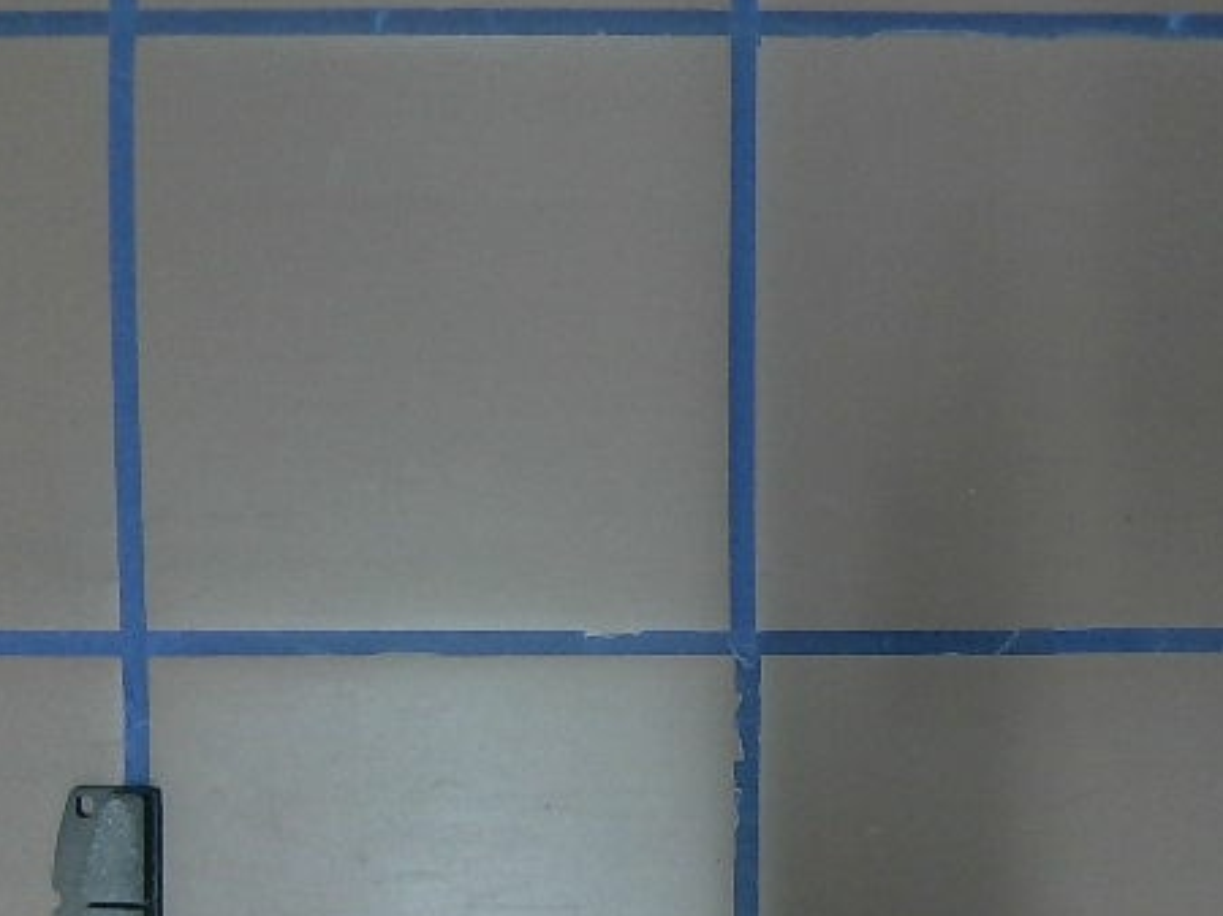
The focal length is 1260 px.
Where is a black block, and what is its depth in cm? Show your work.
Location: (107, 898)
Endpoints: (55, 900), (161, 898)
Span in pixels = √((161 − 55)² + (900 − 898)²) = 106 px
True span ≈ 4.3 cm
Distance = focal length × true span ÷ span in pixels = 1260 × 4.3 ÷ 106 = 51.1 cm
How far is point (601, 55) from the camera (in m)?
0.487
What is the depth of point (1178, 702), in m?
0.500
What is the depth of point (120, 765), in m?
0.497
